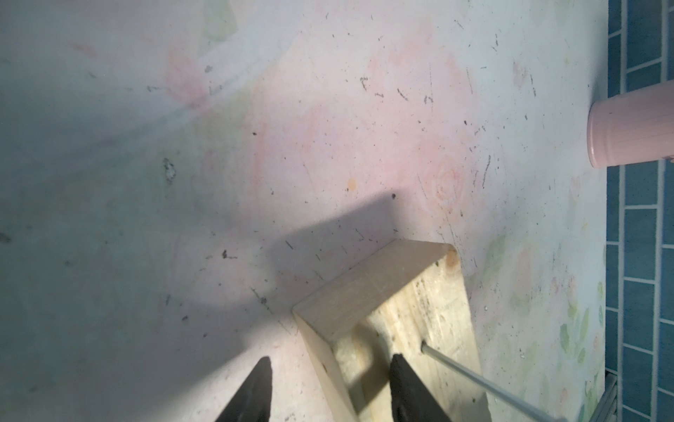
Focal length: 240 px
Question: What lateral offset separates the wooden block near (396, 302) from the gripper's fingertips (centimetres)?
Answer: Approximately 2.7 centimetres to the right.

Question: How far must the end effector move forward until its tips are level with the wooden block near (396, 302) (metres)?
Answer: Something like 0.009 metres.

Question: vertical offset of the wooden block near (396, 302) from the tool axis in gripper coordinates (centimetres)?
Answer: You'd move 2.0 centimetres up.

